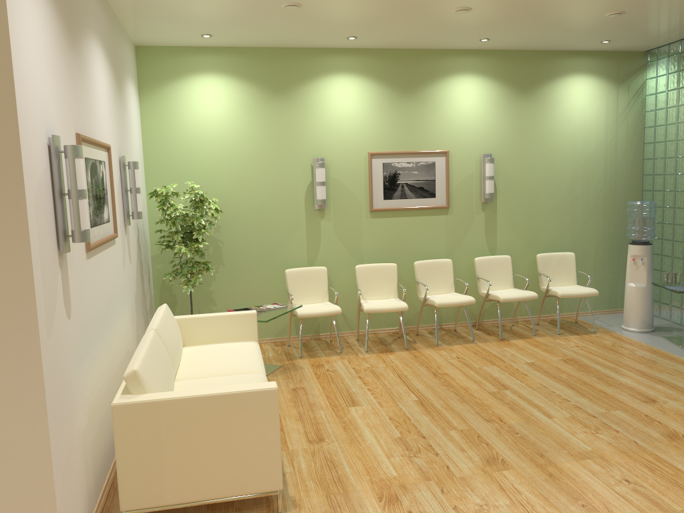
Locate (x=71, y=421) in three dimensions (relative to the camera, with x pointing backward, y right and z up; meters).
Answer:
(-3.00, -1.37, -0.84)

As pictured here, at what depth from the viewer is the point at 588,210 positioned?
758 centimetres

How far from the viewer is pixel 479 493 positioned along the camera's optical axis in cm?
348

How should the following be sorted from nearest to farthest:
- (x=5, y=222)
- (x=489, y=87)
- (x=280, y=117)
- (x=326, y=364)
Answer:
(x=5, y=222) → (x=326, y=364) → (x=280, y=117) → (x=489, y=87)

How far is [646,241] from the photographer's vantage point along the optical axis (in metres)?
6.80

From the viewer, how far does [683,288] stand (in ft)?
20.3

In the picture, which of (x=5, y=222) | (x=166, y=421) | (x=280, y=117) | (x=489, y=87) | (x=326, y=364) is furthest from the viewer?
(x=489, y=87)

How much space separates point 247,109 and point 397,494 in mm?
4555

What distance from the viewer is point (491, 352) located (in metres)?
6.28

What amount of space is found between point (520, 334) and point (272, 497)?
167 inches

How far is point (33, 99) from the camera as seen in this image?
2.67 meters

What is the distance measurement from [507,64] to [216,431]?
5773mm

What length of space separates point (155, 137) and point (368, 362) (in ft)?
10.9

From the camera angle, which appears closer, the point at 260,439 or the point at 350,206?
the point at 260,439

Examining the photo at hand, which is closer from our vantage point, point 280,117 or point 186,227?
point 186,227

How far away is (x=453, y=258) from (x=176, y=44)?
4.00 metres

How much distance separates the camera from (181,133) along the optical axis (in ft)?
21.3

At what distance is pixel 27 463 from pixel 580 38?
6.63 m

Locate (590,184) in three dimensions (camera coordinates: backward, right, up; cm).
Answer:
(-755, 316, 91)

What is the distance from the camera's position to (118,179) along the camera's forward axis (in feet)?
15.7

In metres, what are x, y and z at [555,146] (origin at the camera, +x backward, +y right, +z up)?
(-7.39, 2.66, 1.37)

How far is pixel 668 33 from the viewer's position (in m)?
6.53

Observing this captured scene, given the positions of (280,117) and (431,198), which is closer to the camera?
(280,117)
